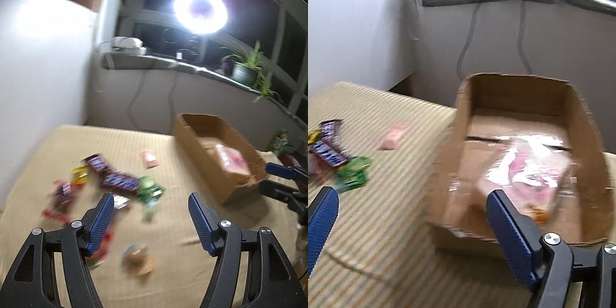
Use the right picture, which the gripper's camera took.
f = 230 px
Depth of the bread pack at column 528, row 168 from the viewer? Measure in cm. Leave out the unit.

23.6

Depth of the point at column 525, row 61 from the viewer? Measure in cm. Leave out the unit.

56.9

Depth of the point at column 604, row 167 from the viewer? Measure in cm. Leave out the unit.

21.2

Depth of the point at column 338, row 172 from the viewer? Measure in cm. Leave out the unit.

27.5

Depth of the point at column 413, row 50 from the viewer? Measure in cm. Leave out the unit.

70.8

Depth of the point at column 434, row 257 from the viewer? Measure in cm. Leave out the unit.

21.1

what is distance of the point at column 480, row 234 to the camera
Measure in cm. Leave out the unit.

22.5

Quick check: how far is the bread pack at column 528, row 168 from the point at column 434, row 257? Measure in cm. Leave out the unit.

13.0

